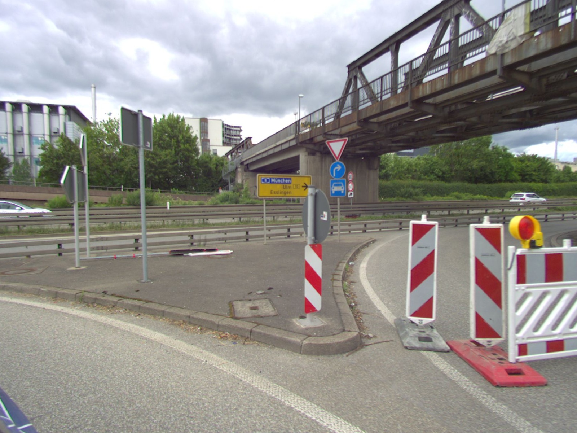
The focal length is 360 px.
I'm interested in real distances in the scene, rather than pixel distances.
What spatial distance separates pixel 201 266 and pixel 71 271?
8.82 ft

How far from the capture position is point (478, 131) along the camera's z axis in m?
24.1

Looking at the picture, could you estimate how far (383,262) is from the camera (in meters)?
9.08

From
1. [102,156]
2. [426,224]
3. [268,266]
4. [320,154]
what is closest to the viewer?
[426,224]

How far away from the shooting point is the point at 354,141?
2811cm

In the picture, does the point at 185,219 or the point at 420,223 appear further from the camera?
the point at 185,219

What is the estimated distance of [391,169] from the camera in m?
74.4

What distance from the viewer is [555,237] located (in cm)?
1492

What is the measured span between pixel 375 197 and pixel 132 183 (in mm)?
35452

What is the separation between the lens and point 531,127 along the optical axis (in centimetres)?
2077

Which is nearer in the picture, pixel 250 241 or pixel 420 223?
pixel 420 223

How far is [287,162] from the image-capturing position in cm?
4542

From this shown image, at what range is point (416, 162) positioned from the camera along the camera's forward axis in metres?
75.0

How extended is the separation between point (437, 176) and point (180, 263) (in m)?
78.2

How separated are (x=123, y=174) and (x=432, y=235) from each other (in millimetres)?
62677

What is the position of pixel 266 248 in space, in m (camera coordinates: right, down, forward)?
(-0.66, 0.93, 10.75)

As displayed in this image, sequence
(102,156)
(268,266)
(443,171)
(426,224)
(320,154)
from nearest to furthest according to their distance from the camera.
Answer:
(426,224) → (268,266) → (320,154) → (102,156) → (443,171)

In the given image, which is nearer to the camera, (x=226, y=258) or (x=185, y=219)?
(x=226, y=258)

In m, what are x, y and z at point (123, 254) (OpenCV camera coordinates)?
(-4.72, 1.06, 10.20)

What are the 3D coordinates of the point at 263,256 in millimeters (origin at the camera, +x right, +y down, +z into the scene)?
(-638, 990, 9112)

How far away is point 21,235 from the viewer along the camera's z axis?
48.3 ft

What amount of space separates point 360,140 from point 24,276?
23.7 meters

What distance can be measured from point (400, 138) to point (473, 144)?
5822 cm
